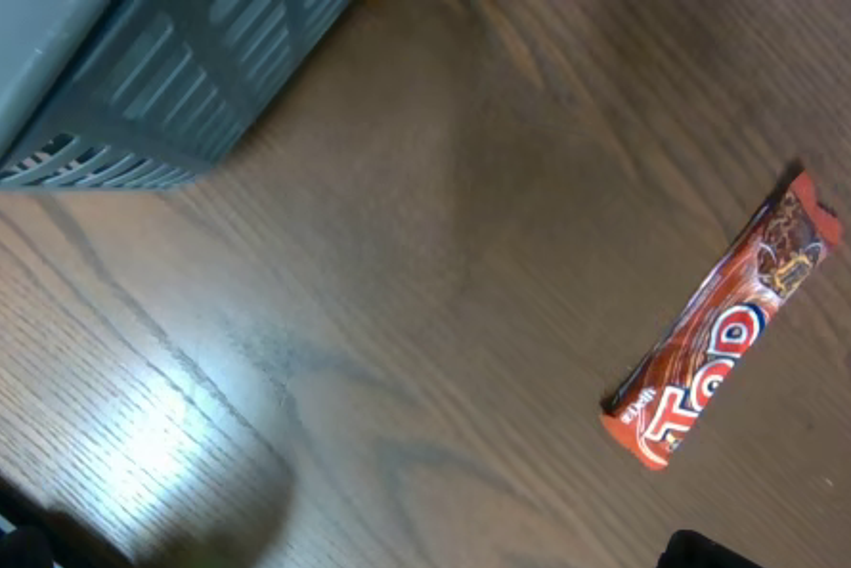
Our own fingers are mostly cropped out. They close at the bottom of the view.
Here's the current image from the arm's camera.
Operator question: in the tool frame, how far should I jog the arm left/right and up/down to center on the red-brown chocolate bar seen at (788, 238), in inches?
Right: 9.7 inches, then down: 1.0 inches
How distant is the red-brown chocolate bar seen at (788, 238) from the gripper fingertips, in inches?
Roughly 14.4 inches
